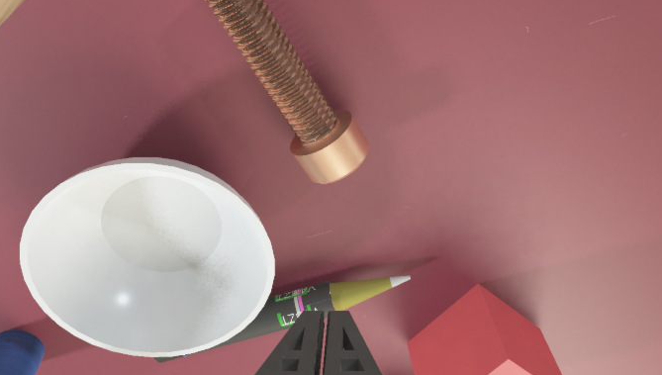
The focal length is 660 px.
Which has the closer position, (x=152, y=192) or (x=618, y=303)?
(x=152, y=192)

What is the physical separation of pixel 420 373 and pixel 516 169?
123 mm

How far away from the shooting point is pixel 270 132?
0.997 feet

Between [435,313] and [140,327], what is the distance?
0.518ft

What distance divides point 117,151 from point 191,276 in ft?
0.241

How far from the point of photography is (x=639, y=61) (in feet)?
0.977

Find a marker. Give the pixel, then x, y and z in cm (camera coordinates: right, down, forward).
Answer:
(306, 299), at (-1.3, 5.7, 34.0)

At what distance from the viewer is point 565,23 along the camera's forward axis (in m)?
0.286

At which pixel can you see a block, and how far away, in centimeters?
(487, 366), 32.1 centimeters

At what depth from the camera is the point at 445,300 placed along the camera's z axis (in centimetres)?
36.6

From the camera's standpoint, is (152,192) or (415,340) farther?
(415,340)

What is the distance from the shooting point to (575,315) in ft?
1.246

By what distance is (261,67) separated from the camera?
0.263m

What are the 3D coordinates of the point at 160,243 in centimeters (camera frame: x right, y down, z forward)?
(-8.3, 2.7, 32.7)

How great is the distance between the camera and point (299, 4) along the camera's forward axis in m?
0.274

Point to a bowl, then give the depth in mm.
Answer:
(147, 257), 331 mm

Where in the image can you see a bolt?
(288, 82)

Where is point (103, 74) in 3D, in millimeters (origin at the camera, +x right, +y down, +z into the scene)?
(-96, -48, 284)

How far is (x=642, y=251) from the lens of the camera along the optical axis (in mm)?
358

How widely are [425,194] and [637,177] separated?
11.1cm
